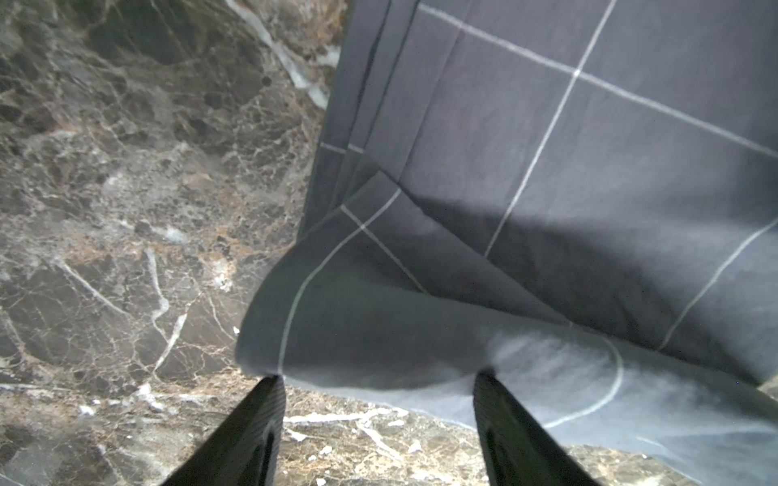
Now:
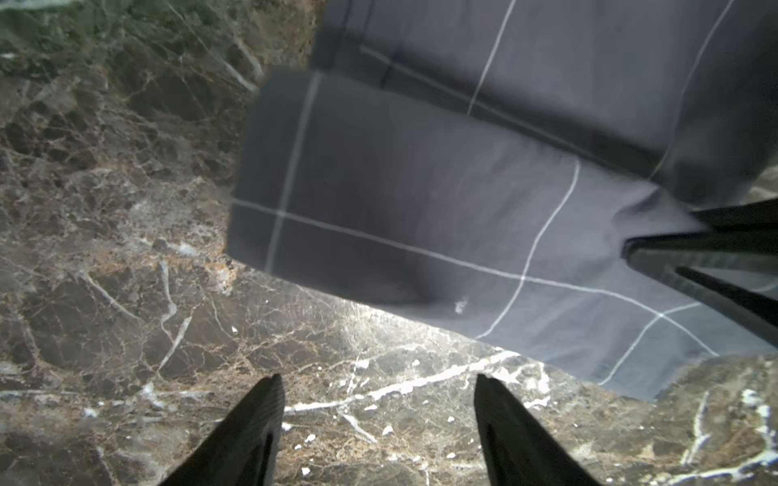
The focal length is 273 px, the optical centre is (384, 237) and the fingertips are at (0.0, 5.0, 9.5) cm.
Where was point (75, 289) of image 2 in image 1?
[53, 279]
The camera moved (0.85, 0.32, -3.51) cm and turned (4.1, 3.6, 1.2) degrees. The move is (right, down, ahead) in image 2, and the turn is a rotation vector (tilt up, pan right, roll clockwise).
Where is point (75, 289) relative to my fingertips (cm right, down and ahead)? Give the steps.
Match in image 1: (53, 279)
Lens distortion: small
Without the rotation = (53, 279) rotated by (-4.1, -3.6, -1.2) degrees = (3, 312)
Shift in x = 3 − 75 = -72 px
Pixels from centre = 3 − 384 = -381 px
Depth = (focal length × move right − pixels from centre × move ahead) / shift = (273 × 0.85 − (-381) × (-3.51)) / (-72) = (232.05 − 1337.31) / (-72) = -1105.26 / (-72) = 15.4 cm
Right of the camera ≈ -17.5 cm
Down from the camera ≈ 2.8 cm
Offset = (right, down, depth) − fingertips = (-17.5, 2.8, 15.4) − (0.0, 5.0, 9.5) = (-17.5, -2.2, 5.9) cm
Would closing now pinch that exact spot? no
